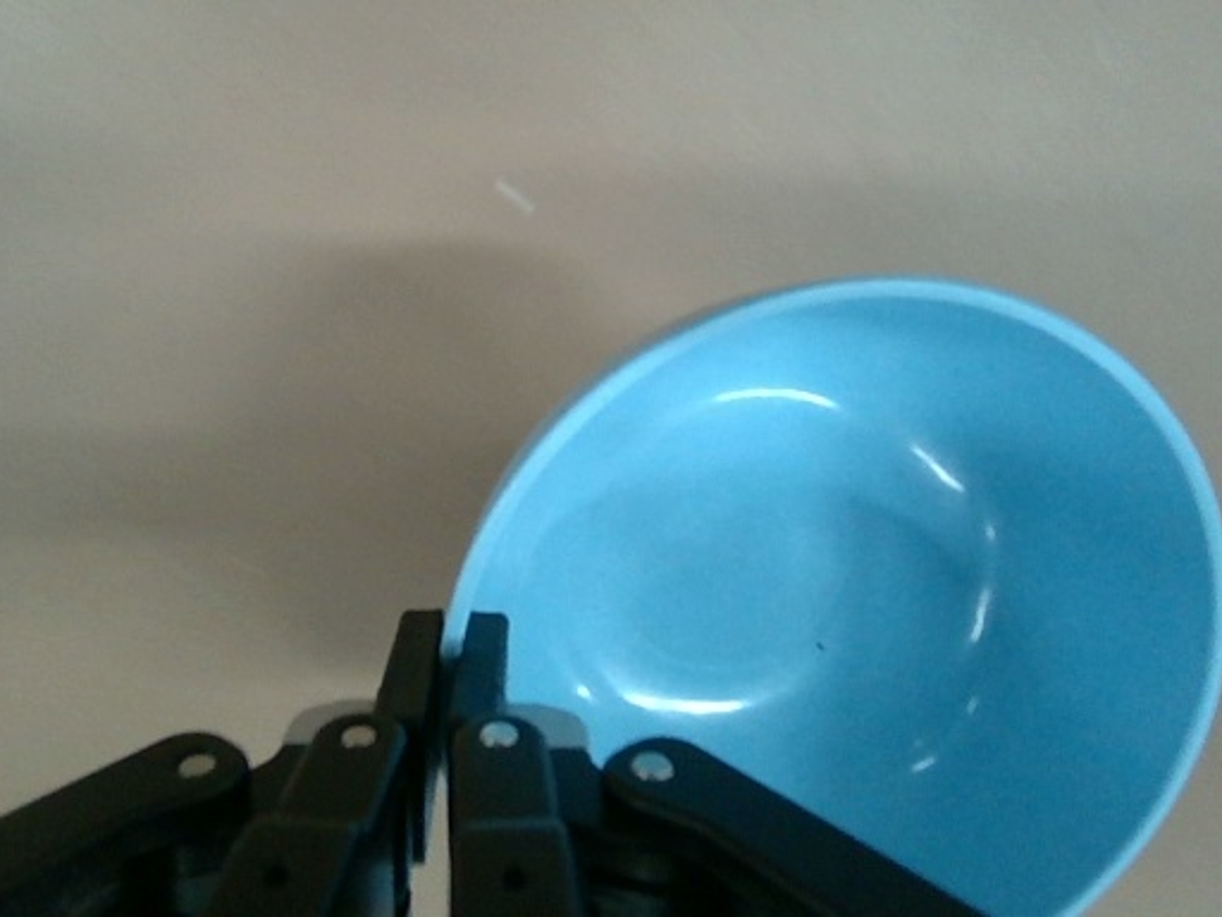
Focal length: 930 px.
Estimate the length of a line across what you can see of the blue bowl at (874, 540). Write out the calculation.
True size ~ 11.9 cm
Opposite edges: (547, 427), (1218, 690)
Size in the image = sqrt((1218 - 547)**2 + (690 - 427)**2) = 721 px
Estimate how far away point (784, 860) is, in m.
0.095
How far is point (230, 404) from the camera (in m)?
0.264
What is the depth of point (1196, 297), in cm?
29.6
